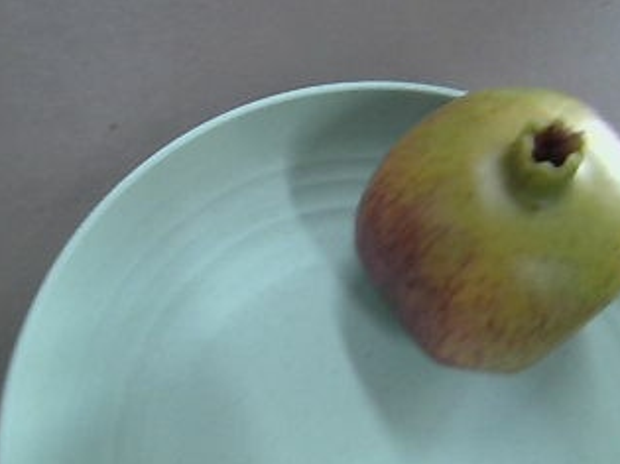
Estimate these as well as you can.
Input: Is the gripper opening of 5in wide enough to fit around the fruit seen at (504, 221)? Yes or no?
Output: yes
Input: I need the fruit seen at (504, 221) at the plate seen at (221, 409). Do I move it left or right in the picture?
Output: left
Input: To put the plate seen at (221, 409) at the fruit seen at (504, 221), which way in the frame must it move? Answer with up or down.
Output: up
